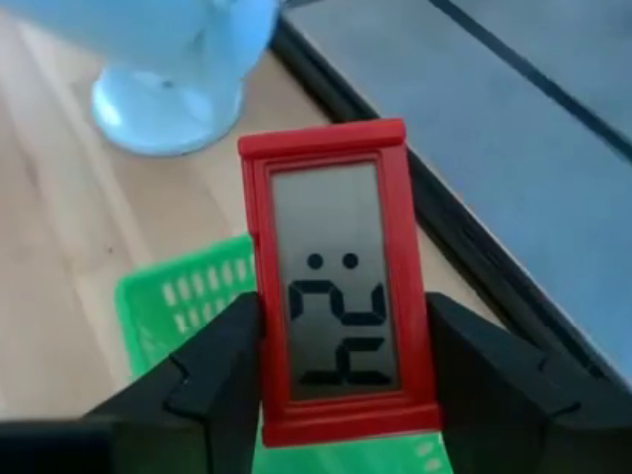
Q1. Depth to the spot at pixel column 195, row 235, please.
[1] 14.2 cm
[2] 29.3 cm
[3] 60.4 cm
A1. 2

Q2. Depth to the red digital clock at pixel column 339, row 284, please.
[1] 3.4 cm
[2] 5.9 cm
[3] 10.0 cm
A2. 3

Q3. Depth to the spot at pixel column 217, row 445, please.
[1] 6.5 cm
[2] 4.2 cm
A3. 1

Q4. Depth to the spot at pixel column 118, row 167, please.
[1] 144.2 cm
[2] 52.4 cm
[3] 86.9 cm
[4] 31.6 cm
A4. 4

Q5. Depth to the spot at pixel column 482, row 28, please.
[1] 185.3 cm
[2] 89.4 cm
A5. 1

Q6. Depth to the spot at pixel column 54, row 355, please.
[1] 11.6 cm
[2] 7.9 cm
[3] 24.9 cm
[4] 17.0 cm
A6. 3

